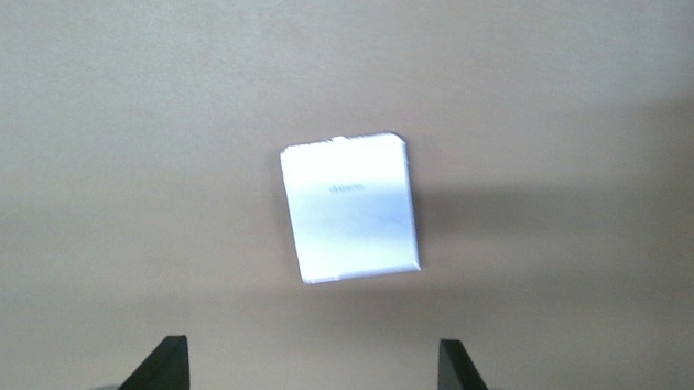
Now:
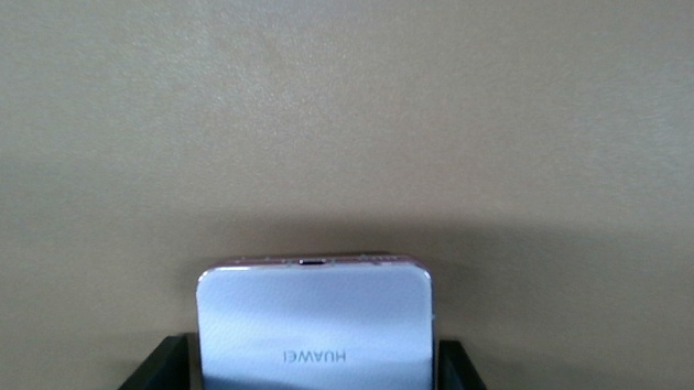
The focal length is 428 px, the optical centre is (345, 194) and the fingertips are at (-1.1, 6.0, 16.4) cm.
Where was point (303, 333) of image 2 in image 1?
[338, 177]
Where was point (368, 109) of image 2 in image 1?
[355, 54]
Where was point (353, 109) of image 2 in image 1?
[346, 55]
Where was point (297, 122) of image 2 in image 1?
[316, 68]
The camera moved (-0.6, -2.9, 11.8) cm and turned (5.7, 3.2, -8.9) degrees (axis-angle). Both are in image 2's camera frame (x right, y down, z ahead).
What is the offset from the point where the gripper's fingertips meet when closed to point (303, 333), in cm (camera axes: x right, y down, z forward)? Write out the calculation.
Match in image 1: (338, 177)
Lens distortion: small
Without the rotation = (338, 177) rotated by (-5.7, -3.2, 8.9) degrees = (314, 217)
Disparity in y = 217 − 333 = -116 px
Pixels from centre = 217 − 194 = 23 px
Depth = (focal length × move down − pixels from centre × move ahead) / disparity = (428 × (-2.9) − 23 × 11.8) / (-116) = (-1241.2 − 271.4) / (-116) = -1512.6 / (-116) = 13.0 cm
Right of the camera = (x − centre x) × depth / focal length = (303 − 345) × 13.0 / 428 = -1.3 cm
Down from the camera = (y − centre y) × depth / focal length = (333 − 194) × 13.0 / 428 = 4.2 cm
Offset = (right, down, depth) − fingertips = (-1.3, 4.2, 13.0) − (-1.1, 6.0, 16.4) = (-0.2, -1.8, -3.4) cm
Would closing now pinch that exact spot? no
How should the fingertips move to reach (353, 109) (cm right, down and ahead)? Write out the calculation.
Match in image 1: (346, 55)
Lens distortion: small
Without the rotation = (346, 55) rotated by (-5.7, -3.2, 8.9) degrees = (340, 101)
Disparity in x = 340 − 353 = -13 px
Pixels from centre = 340 − 345 = -5 px
Depth = (focal length × move right − pixels from centre × move ahead) / disparity = (428 × (-0.6) − (-5) × 11.8) / (-13) = (-256.8 − (-59)) / (-13) = -197.8 / (-13) = 15.2 cm
Right of the camera = (x − centre x) × depth / focal length = (353 − 345) × 15.2 / 428 = 0.3 cm
Down from the camera = (y − centre y) × depth / focal length = (109 − 194) × 15.2 / 428 = -3.0 cm
Offset = (right, down, depth) − fingertips = (0.3, -3.0, 15.2) − (-1.1, 6.0, 16.4) = (1.4, -9.0, -1.2) cm
Would closing now pinch that exact spot? no
